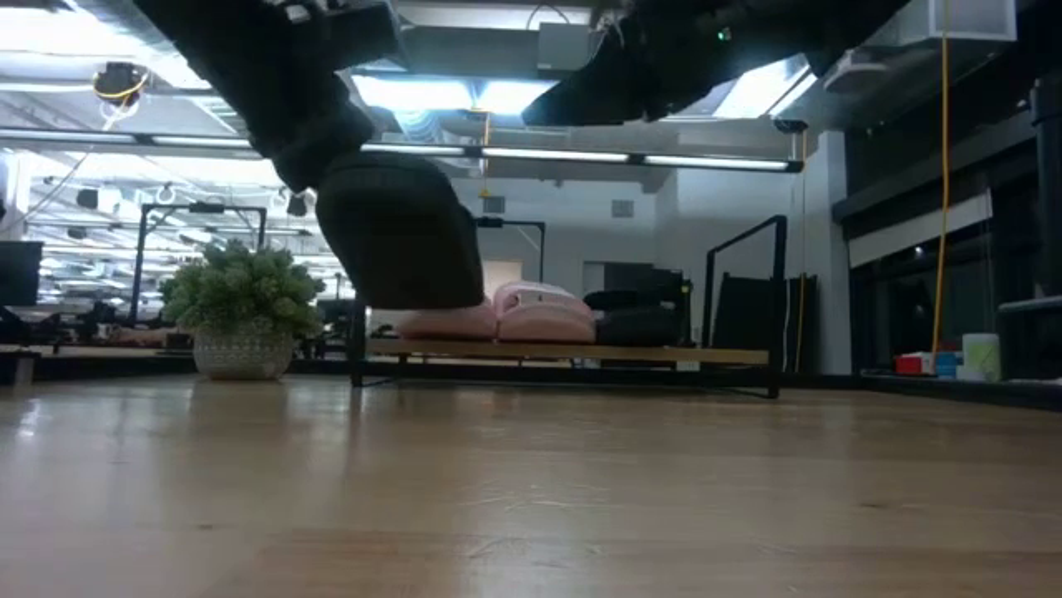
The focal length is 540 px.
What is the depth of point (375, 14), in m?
0.323
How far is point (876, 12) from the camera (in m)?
0.360
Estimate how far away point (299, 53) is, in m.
0.310
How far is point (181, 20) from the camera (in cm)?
28.3
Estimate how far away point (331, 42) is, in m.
0.317
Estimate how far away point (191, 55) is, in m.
0.298
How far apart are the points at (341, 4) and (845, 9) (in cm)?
33.9
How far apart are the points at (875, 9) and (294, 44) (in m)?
0.368
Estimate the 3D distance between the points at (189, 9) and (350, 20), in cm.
8.2
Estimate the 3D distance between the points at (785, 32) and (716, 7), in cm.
4.9
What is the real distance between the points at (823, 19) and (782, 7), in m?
0.030
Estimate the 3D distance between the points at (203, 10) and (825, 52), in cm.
37.5
